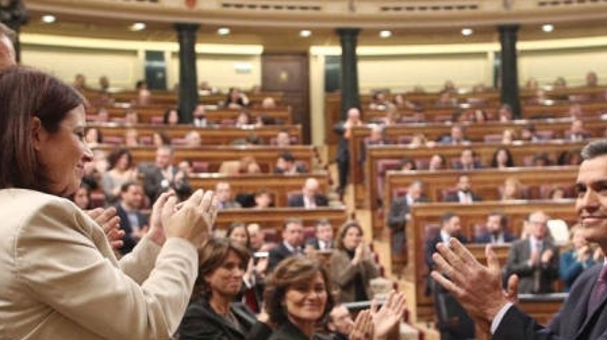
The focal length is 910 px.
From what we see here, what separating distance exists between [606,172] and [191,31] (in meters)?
10.8

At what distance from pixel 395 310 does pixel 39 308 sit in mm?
1246

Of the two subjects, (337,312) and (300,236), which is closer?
(337,312)

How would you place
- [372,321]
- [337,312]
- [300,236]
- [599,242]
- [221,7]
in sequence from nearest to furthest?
[599,242]
[372,321]
[337,312]
[300,236]
[221,7]

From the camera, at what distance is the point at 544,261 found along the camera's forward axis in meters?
6.17

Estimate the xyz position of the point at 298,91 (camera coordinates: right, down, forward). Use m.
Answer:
(-0.09, -1.28, 14.82)

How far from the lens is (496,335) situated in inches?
60.0

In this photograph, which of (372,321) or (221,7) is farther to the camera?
(221,7)

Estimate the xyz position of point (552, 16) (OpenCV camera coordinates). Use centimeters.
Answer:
(341, -210, 1269)

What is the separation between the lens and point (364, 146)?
1011 centimetres

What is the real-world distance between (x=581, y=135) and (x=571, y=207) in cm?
295

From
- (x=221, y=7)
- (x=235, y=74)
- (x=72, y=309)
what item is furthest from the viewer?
(x=235, y=74)

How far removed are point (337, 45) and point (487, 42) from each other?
245 centimetres

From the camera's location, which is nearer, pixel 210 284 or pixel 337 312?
pixel 210 284

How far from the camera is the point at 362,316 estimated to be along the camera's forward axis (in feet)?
7.36

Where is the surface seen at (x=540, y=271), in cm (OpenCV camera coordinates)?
(160, 69, 620)

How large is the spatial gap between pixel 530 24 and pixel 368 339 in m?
11.4

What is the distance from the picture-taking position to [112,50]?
14054mm

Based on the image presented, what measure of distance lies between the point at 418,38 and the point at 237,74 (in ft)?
9.73

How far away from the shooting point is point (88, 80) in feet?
45.5

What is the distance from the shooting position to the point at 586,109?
11.9m

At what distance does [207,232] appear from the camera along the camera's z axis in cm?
133

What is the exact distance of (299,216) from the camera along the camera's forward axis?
298 inches
